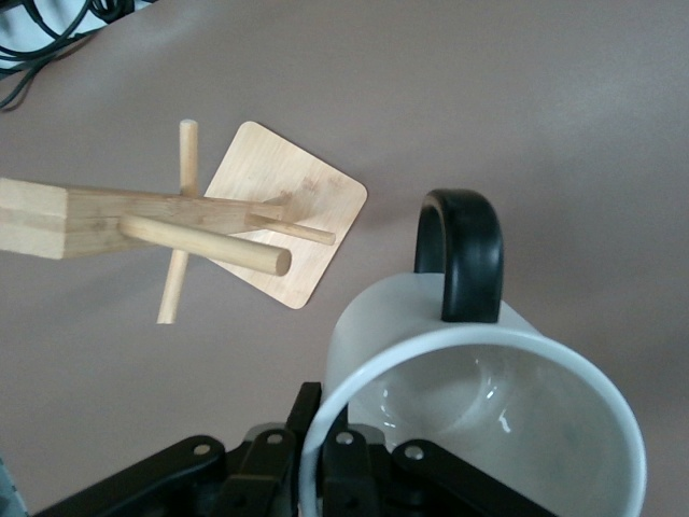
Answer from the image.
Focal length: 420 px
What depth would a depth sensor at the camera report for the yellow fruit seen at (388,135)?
I don't see a yellow fruit.
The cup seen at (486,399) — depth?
The camera is separated from the cup seen at (486,399) by 19.4 cm.
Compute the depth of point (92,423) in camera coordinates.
Point (92,423) sits 52.5 cm from the camera.
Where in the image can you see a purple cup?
No purple cup in view, so I can't say.
